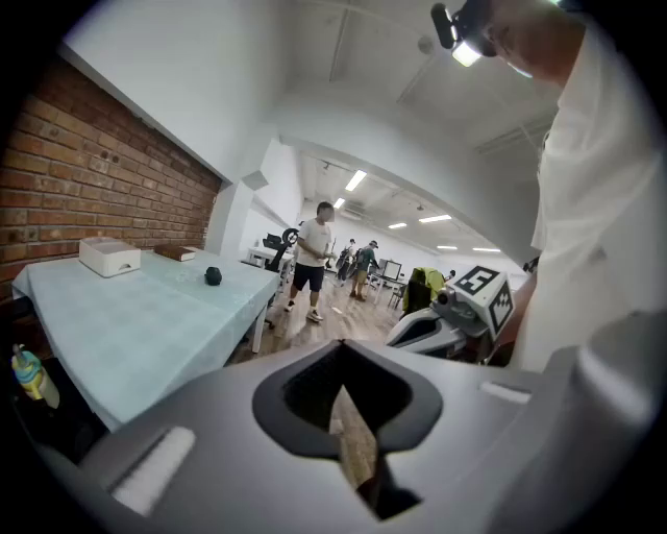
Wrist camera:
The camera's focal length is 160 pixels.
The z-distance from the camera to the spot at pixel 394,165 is 1.63 metres.
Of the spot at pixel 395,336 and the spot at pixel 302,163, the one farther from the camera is the spot at pixel 302,163.
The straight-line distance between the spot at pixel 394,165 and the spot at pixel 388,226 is 4.01 metres.
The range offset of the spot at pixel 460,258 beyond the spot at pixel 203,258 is 4.02 metres.
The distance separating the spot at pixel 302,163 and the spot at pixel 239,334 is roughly 4.35 metres.
